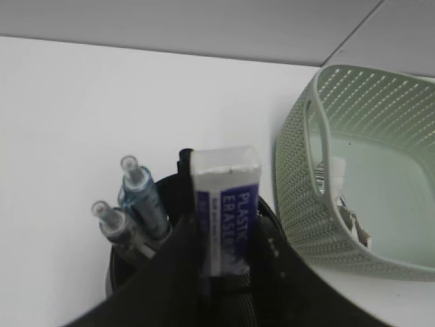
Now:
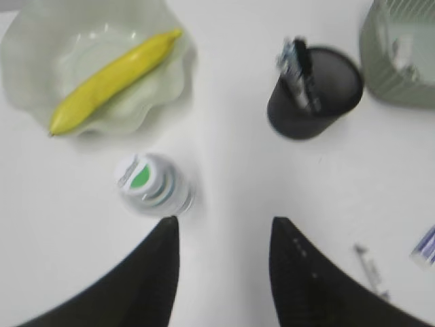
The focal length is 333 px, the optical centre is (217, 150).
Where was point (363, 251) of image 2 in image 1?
out of view
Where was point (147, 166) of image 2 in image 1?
out of view
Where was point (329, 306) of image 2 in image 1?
on the gripper
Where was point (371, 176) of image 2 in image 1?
out of view
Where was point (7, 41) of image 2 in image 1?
out of view
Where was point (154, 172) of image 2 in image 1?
out of view
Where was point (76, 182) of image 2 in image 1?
out of view
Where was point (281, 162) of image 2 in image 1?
out of view
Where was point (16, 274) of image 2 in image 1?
out of view
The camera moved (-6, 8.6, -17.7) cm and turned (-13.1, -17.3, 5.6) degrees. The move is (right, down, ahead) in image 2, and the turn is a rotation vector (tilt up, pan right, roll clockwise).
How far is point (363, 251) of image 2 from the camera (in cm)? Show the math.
Same point in image 1: out of view, so can't triangulate
Depth by eye: about 38.6 cm
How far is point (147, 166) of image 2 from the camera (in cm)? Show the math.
Same point in image 1: out of view, so can't triangulate
Depth by eye: about 23.7 cm
